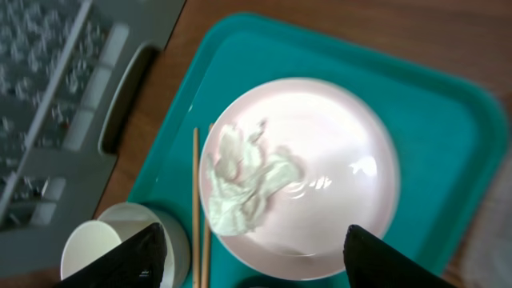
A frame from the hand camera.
Would you need to slide right to line up with the dish rack at 78,45? True or false?
Answer:
false
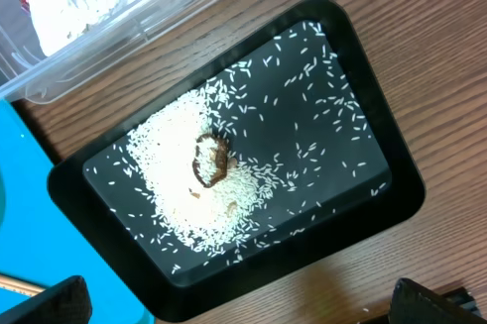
Would you need to slide right to line up with the black tray at 367,201? True or false?
Answer:
true
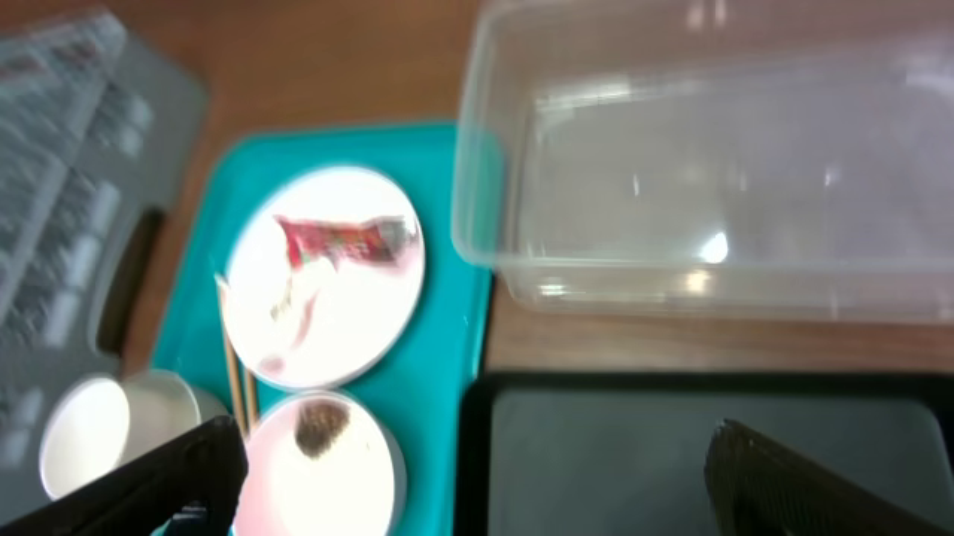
Would you need to slide right to line up with the black tray at 582,447? True or false?
Answer:
true
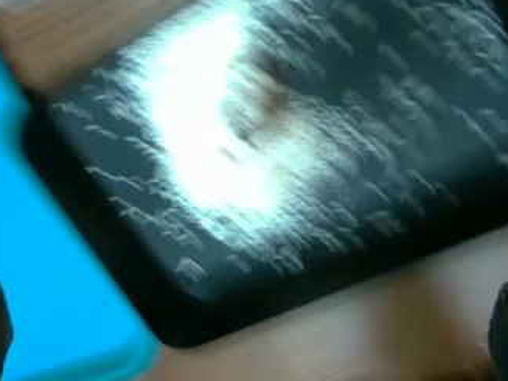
Would you need to slide right to line up with the black tray at 330,126? True or false?
Answer:
true
